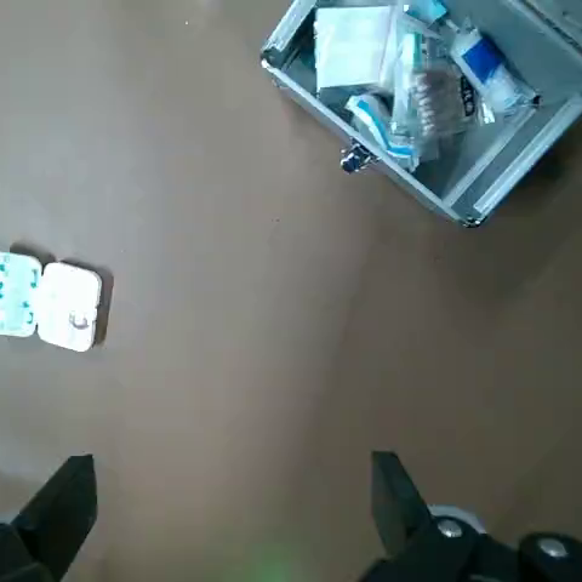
How far forward, along the gripper's axis, is the metal first-aid case at (565, 45) from the tips of the jaws?
25.2 cm.
Should the end effector go left or right so it's aligned with the metal first-aid case at (565, 45)?
Right.
in gripper-cam coordinates, is the metal first-aid case at (565, 45) an up move or a down move?
Up.
